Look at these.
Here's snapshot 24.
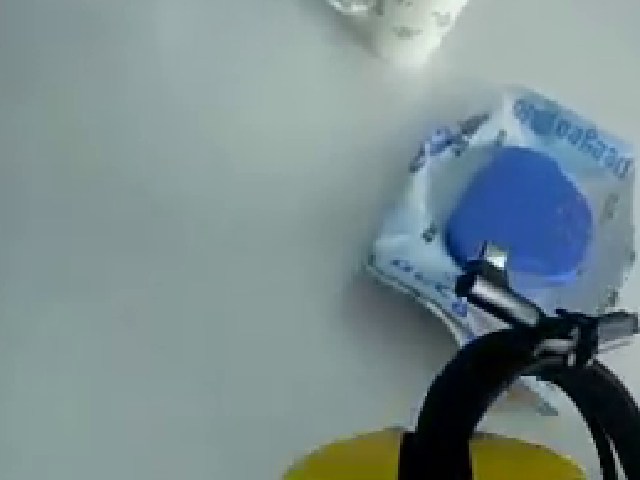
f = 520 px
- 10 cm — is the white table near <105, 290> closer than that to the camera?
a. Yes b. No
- b
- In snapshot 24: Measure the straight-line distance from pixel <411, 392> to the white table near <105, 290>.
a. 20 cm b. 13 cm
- b
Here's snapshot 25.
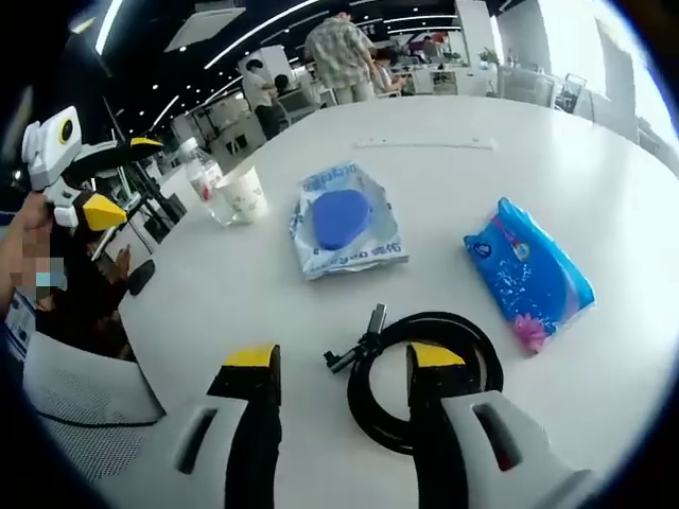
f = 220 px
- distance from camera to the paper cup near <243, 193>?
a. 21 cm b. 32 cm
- b
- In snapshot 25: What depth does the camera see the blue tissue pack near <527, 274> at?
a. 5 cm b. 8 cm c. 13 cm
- c
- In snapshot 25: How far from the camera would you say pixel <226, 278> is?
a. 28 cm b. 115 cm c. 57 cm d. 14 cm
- a
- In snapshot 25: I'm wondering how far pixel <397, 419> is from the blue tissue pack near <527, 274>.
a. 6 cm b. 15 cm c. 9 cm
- b
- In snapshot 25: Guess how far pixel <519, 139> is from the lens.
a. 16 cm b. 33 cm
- b
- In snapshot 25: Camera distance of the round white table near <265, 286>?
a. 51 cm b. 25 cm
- b
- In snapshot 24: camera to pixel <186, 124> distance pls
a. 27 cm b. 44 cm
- a
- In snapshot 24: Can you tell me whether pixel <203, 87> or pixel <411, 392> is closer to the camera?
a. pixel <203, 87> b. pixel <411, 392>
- b
